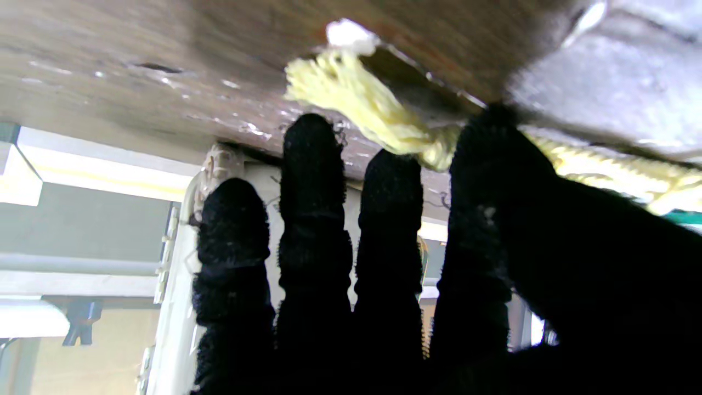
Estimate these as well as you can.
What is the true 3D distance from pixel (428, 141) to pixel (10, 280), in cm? 53.7 cm
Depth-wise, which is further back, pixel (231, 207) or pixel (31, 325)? pixel (31, 325)
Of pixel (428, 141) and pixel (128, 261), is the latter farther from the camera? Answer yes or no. yes
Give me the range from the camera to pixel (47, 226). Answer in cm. 38.5 cm
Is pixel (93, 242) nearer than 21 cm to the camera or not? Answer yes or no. no
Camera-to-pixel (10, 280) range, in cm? 36.7 cm
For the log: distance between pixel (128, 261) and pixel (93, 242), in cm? 5.0 cm
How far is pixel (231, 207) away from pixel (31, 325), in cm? 49.1 cm
